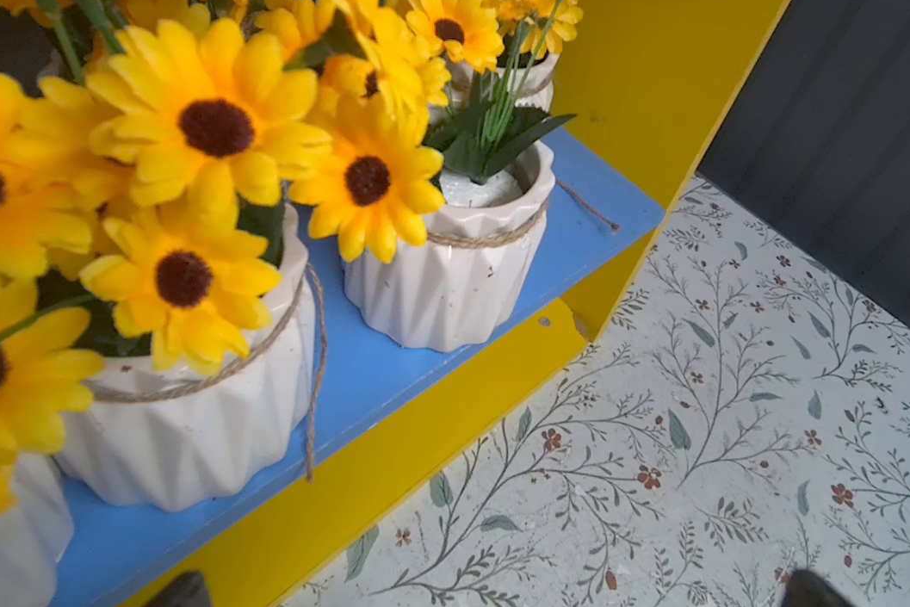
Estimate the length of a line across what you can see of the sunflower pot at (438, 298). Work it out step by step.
True span ≈ 9.0 cm
Edge pixels: (375, 328), (546, 219)
Apparent span = √((546 - 375)² + (328 - 219)²) = 203 px
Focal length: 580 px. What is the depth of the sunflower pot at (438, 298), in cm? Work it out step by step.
Depth = focal length · true span / apparent span = 580 · 9.0 / 203 = 25.7 cm
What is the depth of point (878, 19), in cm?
58.2
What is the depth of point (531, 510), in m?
0.382
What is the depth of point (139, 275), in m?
0.105
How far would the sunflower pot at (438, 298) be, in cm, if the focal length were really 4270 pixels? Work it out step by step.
Depth = focal length · true span / apparent span = 4270 · 9.0 / 203 = 189.3 cm
